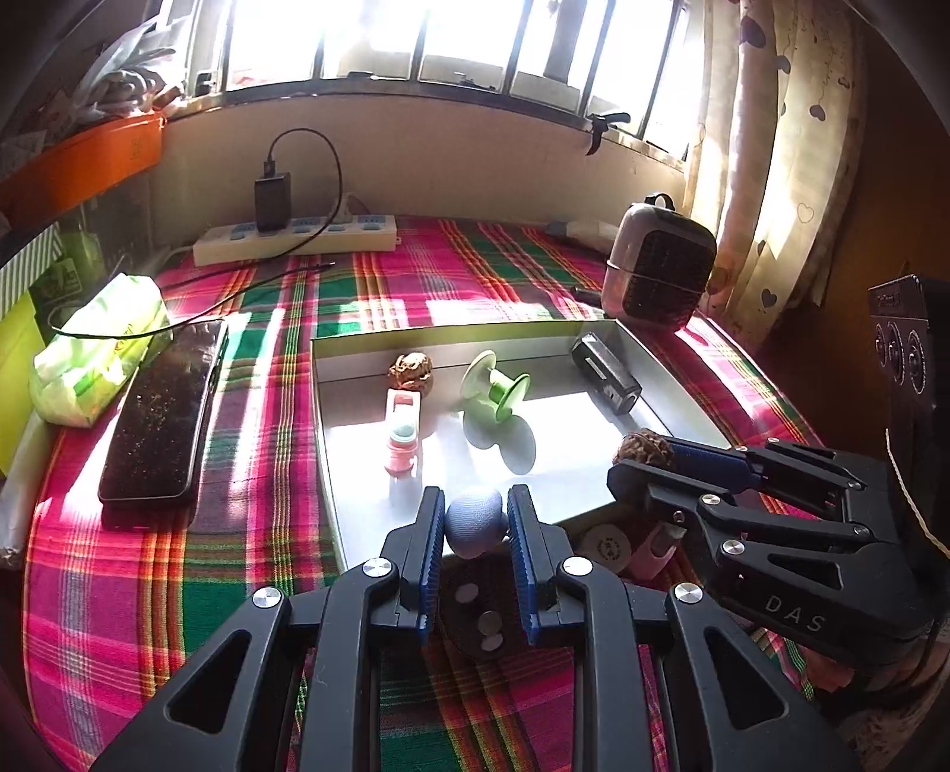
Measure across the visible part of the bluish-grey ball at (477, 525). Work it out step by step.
Real size: about 2.1 cm
Opposite edges: (463, 492), (488, 551)
Size in the image = sqrt((488 - 463)^2 + (551 - 492)^2) = 64 px
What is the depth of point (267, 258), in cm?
35.2
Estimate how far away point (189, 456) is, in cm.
15.7
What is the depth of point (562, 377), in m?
0.28
